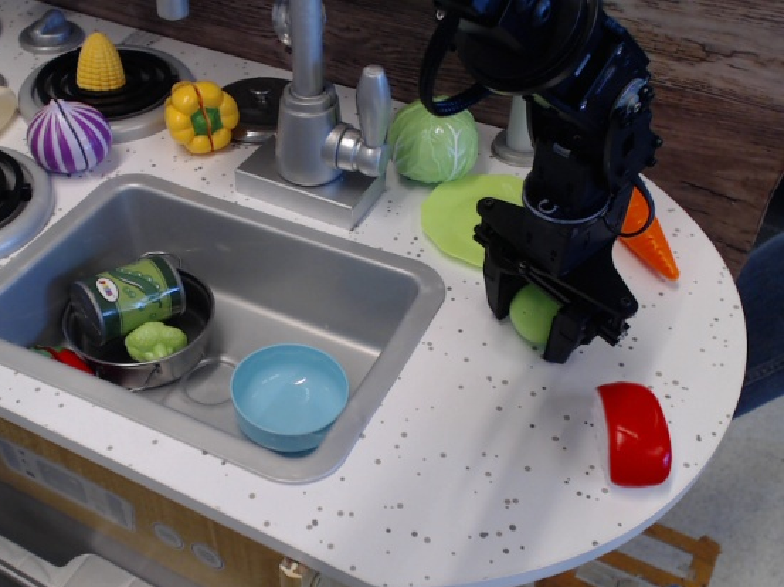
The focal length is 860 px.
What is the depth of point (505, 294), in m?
0.489
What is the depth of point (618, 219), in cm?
42.8
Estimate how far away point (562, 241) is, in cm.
41.0
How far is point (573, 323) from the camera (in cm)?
43.6
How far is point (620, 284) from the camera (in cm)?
42.7
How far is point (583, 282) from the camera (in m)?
0.429
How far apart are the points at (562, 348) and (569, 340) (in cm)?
1.1
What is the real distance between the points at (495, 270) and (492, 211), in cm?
3.2
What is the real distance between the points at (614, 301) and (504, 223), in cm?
7.2
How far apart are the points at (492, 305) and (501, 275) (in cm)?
3.1
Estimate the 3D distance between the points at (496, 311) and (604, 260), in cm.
7.9
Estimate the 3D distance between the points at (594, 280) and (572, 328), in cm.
2.7
